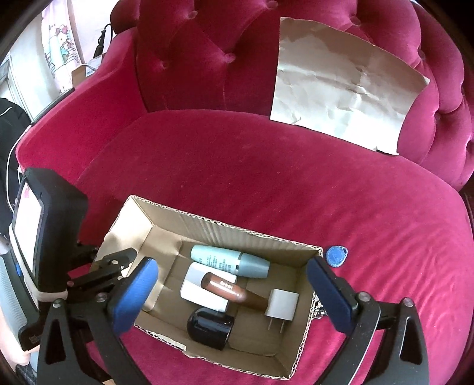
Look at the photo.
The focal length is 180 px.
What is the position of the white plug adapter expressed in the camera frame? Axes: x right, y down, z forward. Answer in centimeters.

(4.6, 9.6, 15.2)

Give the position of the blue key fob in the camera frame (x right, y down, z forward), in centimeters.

(12.6, 6.3, 19.3)

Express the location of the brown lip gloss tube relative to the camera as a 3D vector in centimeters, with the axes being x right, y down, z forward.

(0.0, 7.4, 14.9)

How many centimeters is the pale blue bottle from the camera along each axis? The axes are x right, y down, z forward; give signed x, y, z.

(-0.6, 5.7, 18.1)

